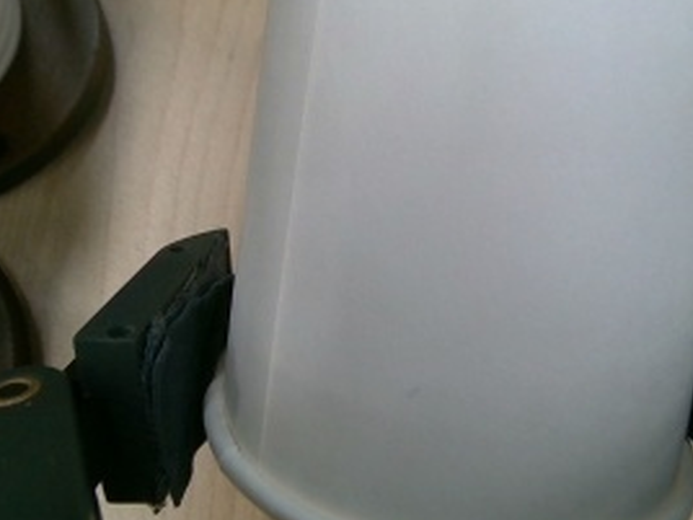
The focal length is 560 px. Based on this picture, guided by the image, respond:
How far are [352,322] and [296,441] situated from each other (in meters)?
0.02

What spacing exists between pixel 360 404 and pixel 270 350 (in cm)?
1.3

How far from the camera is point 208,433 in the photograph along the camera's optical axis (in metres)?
0.08

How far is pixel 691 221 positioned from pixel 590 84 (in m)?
0.02

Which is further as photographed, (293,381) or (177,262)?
(177,262)

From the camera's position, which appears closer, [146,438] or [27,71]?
[146,438]

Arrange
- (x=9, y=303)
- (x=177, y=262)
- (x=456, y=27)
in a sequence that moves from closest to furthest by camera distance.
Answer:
1. (x=456, y=27)
2. (x=177, y=262)
3. (x=9, y=303)

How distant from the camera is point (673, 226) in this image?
6.0cm

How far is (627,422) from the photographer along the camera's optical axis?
0.06 metres

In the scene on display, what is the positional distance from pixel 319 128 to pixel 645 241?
1.48 inches

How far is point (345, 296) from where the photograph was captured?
0.203ft

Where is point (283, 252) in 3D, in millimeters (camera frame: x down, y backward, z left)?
(-1, -66, 7)

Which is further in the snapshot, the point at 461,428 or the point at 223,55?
the point at 223,55

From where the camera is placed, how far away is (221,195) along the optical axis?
0.18m

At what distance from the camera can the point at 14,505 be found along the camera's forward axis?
51mm

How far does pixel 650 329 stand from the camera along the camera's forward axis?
6.0cm

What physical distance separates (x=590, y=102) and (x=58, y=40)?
0.17 metres

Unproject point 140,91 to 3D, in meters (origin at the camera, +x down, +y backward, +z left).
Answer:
(-0.054, -0.183, 0.066)

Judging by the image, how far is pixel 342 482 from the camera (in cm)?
6.3

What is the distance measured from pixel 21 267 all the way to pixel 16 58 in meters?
0.06

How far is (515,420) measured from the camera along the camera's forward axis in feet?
0.19

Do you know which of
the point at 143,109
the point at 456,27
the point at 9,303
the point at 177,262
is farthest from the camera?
the point at 143,109

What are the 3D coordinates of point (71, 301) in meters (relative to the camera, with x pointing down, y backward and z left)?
(0.012, -0.164, 0.078)
